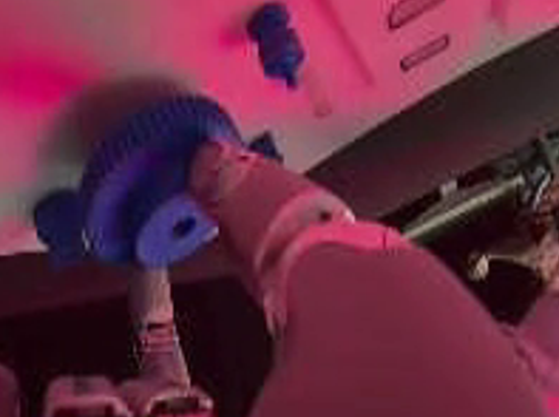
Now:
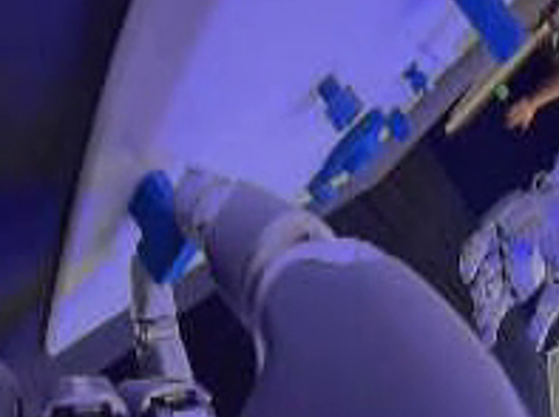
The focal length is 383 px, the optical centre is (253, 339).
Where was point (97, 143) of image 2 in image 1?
moved
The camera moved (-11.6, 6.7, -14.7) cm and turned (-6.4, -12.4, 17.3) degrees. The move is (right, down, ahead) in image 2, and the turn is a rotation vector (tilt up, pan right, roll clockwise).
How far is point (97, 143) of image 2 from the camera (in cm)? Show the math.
Same point in image 1: it moved, so can't triangulate
Depth ≈ 9.2 cm
